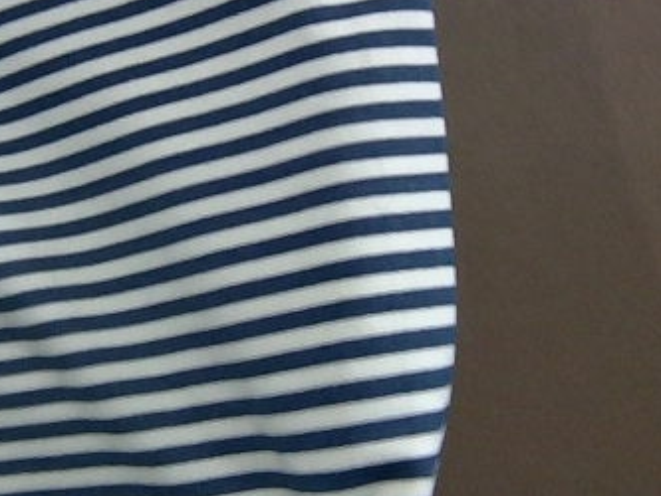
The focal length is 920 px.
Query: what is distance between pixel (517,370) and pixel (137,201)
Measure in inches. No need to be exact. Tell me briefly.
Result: The distance separating pixel (517,370) and pixel (137,201) is roughly 3 inches.
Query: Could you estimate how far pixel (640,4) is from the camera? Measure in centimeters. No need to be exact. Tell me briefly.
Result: In this image, the depth of pixel (640,4) is roughly 18 centimeters.
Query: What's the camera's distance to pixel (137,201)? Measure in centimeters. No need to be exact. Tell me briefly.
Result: Along the camera's viewing axis, pixel (137,201) is 18 centimeters out.
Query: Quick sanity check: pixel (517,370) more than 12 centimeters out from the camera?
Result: Yes
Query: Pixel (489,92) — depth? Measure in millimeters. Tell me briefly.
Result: Seen from the camera, pixel (489,92) lies at a depth of 184 millimeters.
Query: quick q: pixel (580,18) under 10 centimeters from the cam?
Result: No
